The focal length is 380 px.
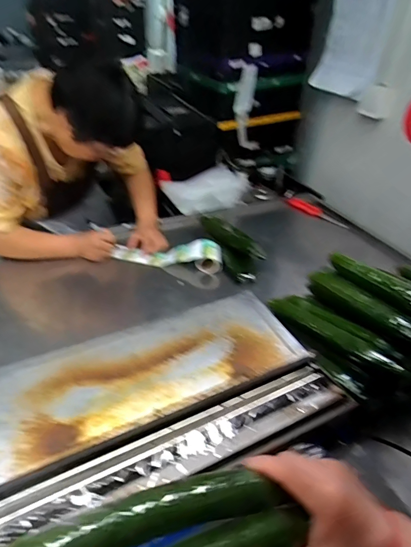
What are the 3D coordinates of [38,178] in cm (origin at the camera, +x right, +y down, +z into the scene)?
(-43.3, -24.4, 98.1)

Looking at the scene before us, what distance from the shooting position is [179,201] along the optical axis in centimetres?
149.6

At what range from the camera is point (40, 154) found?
0.967 meters

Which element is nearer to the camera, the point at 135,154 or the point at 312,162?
the point at 135,154

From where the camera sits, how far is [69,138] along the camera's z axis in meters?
0.892

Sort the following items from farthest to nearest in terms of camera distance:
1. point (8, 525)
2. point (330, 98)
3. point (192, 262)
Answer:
point (330, 98) → point (192, 262) → point (8, 525)

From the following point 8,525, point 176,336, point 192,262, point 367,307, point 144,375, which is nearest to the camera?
point 8,525

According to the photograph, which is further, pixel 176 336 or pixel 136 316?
pixel 136 316

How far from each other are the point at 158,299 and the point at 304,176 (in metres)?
1.041

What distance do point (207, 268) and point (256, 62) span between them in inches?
35.77

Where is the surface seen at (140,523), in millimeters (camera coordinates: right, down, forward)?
(-49, 187, 273)

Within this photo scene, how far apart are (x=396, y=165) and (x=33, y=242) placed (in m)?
1.069

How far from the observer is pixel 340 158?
4.638ft

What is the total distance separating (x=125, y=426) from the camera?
47.2 centimetres

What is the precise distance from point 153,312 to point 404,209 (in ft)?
2.816

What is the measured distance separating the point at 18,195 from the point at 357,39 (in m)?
0.993

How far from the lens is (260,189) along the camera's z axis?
1.514 m

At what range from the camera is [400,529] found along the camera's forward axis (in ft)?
1.069

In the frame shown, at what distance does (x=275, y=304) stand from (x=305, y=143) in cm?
100.8

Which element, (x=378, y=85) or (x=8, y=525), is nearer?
(x=8, y=525)

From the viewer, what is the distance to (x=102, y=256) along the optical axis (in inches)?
41.27

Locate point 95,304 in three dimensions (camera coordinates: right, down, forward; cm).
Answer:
(-31.2, 8.8, 105.5)

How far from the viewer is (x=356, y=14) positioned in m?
1.035
